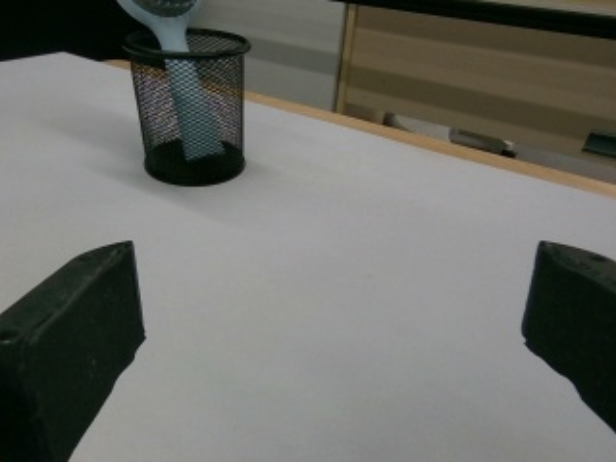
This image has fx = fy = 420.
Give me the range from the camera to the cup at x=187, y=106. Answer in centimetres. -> 28.6 cm
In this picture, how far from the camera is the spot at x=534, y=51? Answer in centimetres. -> 120.5 cm
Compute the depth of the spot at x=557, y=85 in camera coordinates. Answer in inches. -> 48.2 in
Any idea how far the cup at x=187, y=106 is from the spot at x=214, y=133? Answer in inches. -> 1.1 in
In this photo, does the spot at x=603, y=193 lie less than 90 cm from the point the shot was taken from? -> yes
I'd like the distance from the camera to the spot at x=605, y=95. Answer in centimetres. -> 118.0 cm
